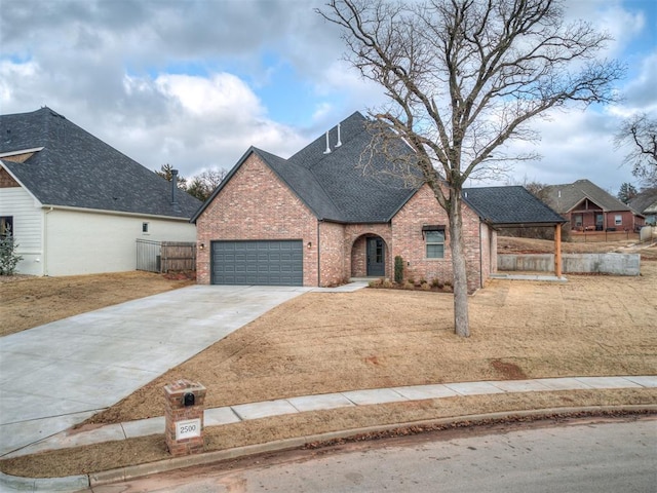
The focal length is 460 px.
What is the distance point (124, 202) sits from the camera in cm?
2492

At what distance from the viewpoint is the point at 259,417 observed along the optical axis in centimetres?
779

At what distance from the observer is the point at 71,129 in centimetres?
2639

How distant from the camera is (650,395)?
927 cm

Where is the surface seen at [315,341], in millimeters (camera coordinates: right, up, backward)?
(-336, -2485, -12070)

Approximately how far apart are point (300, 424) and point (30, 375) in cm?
618

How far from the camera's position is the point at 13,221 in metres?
20.3

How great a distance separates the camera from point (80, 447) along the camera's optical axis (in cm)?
659

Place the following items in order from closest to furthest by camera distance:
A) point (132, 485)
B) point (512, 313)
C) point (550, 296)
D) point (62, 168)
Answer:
point (132, 485) < point (512, 313) < point (550, 296) < point (62, 168)

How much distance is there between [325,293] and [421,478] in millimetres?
12598

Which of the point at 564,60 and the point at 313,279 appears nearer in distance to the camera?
the point at 564,60

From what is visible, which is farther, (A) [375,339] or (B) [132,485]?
(A) [375,339]

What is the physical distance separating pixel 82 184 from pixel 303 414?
20149mm

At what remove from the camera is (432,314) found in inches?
589

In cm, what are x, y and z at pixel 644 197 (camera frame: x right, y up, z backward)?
(4111, 635, -6006)

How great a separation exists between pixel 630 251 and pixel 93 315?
37680 mm

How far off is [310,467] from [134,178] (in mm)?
25673

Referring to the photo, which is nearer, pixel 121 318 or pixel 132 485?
pixel 132 485

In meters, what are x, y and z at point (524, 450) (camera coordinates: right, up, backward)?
(2.86, -2.98, -6.75)

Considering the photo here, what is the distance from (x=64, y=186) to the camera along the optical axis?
71.7 feet

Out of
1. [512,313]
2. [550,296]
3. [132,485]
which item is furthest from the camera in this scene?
[550,296]

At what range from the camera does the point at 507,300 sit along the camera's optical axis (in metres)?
17.8

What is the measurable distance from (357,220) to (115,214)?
12512 millimetres
